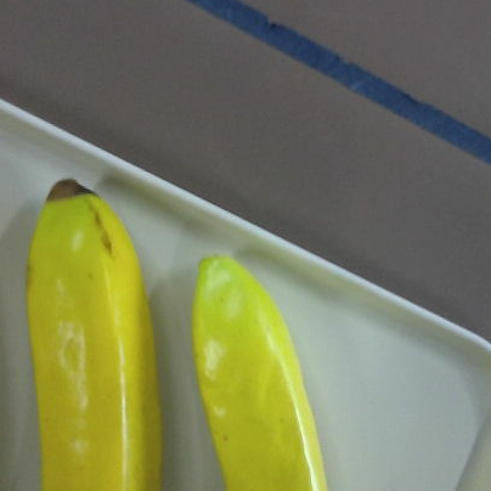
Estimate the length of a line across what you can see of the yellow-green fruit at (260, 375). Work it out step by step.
Actual size ~ 3.3 cm
Edges: (201, 391), (298, 365)
Size in pixels = sqrt((298 - 201)**2 + (391 - 365)**2) = 100 px
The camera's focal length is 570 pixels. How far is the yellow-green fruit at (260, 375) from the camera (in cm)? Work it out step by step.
Depth = focal length * actual size / size in pixels = 570 * 3.3 / 100 = 18.8 cm
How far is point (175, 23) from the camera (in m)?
0.217
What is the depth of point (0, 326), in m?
0.203
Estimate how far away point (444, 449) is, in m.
0.220
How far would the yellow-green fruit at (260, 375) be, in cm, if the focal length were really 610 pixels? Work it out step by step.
Depth = focal length * actual size / size in pixels = 610 * 3.3 / 100 = 20.1 cm
